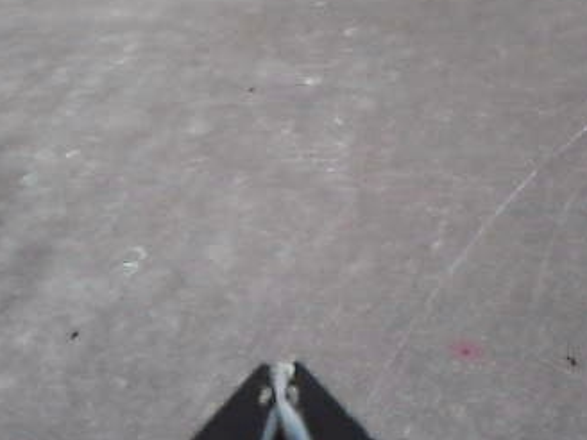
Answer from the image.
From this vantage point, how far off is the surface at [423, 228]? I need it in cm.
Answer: That's 36.9 cm.
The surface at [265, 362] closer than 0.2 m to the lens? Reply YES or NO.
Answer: NO.
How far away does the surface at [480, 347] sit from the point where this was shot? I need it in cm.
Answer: Looks like 30.0 cm.
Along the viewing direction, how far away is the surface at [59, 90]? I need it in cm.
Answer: 55.2 cm, roughly.
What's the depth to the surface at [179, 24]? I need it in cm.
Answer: Depth: 63.4 cm.
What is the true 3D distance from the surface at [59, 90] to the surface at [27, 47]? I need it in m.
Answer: 0.101 m
